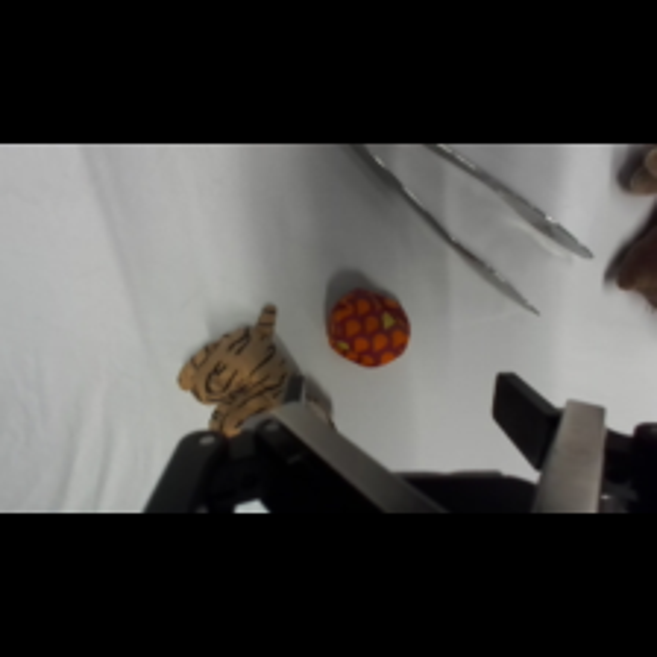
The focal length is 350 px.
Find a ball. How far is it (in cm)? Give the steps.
Position in the image: (368, 327)
Endpoints: (327, 327), (409, 327)
Span in the image = 409 - 327 = 82 px
True span ≈ 6.5 cm
Depth = focal length * true span / span in the image = 350 * 6.5 / 82 = 27.7 cm
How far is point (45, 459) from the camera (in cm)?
34.8
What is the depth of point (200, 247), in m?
0.29
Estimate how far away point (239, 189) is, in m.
0.28
